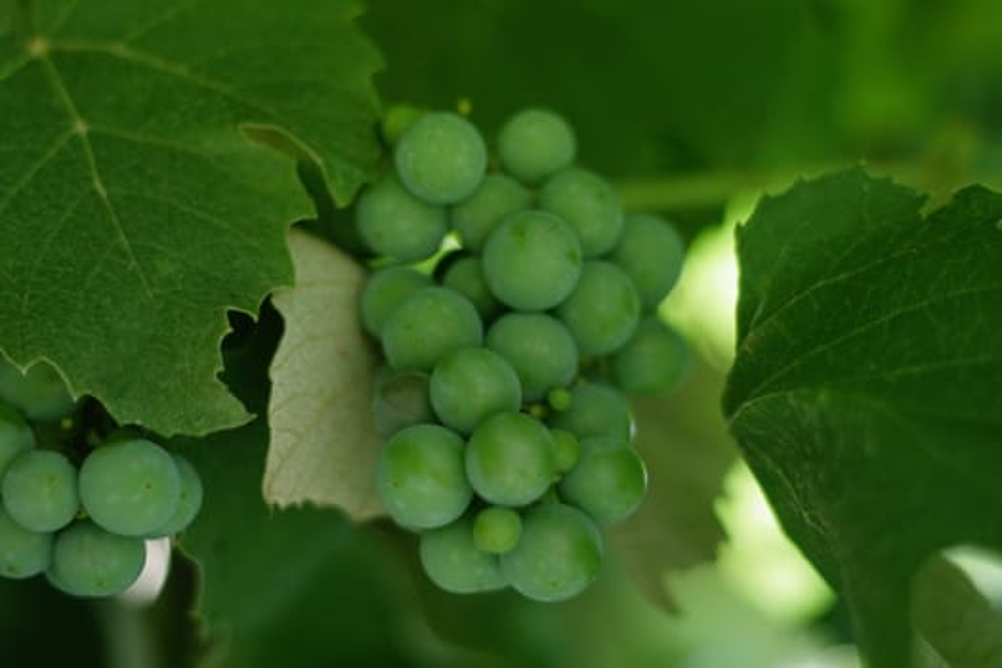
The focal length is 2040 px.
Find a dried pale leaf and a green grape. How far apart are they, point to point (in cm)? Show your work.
Dried pale leaf: at (321, 388), depth: about 30.7 cm
Green grape: at (422, 478), depth: about 28.0 cm
Gap in the image plane: about 2.0 cm
Depth gap = 30.7 - 28.0 = 2.7 cm
Distance = sqrt(gap in the image plane^2 + depth gap^2) = sqrt(2.0^2 + 2.7^2) = 3.4 cm
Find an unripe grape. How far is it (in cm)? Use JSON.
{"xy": [554, 554], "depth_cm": 28.1}
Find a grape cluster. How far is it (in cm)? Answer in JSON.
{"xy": [512, 350], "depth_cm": 29.9}
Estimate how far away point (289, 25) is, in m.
0.317
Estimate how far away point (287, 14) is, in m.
0.317
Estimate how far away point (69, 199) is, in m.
0.295
